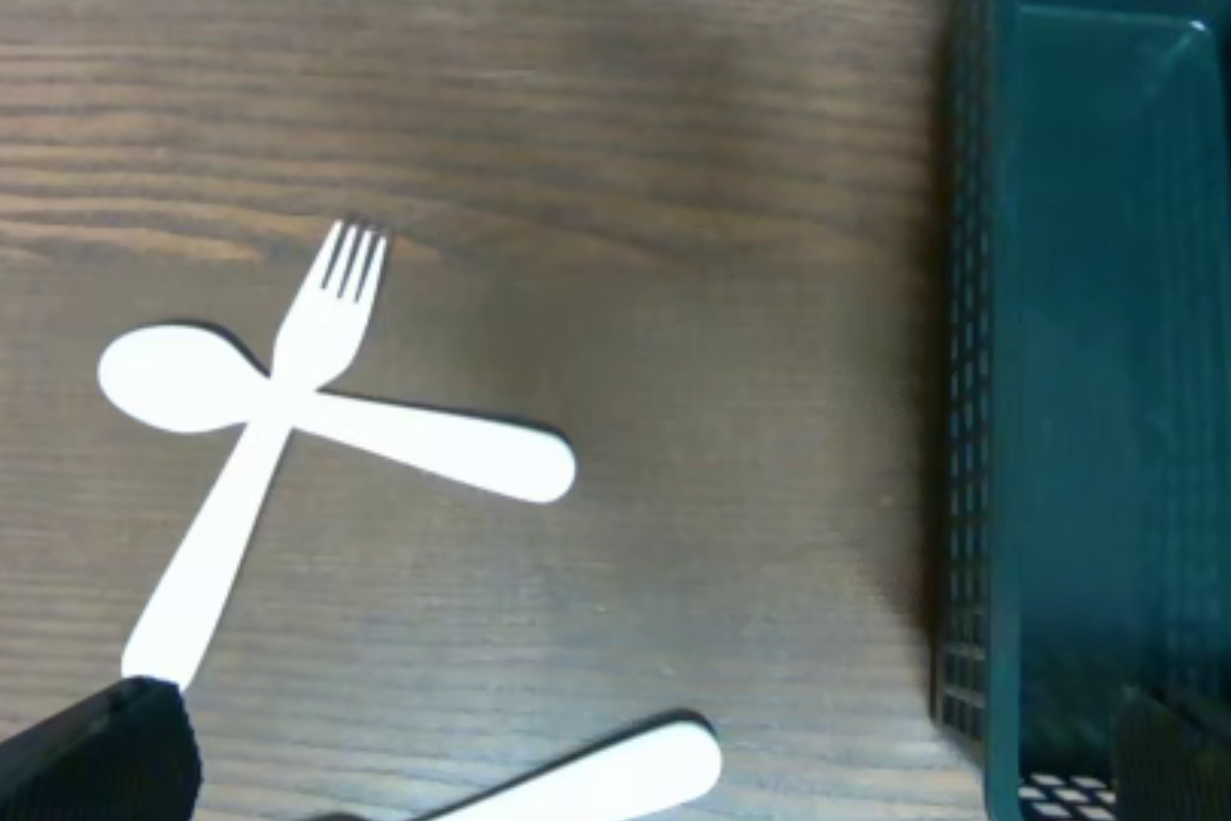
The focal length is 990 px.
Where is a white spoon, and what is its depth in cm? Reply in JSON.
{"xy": [183, 381], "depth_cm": 32.5}
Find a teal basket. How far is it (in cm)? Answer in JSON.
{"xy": [1229, 539], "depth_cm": 32.3}
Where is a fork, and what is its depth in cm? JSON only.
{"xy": [323, 323], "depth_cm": 33.1}
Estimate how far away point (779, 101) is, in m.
0.354
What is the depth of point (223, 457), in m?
0.321
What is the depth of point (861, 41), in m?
0.361
